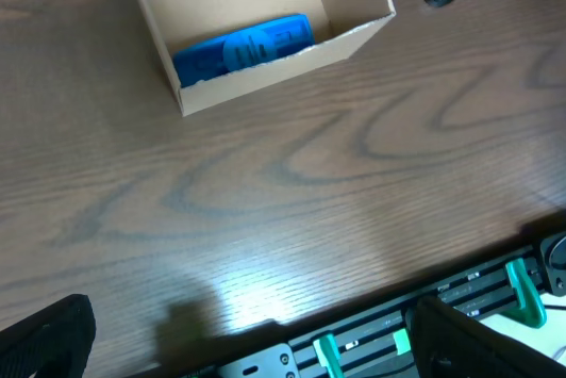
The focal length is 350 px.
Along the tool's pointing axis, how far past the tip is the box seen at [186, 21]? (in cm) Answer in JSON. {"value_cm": 32.6}
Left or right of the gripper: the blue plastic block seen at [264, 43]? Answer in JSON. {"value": "right"}
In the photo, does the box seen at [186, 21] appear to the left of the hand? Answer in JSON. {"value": true}
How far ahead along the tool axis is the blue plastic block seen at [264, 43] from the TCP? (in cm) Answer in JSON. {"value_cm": 30.1}
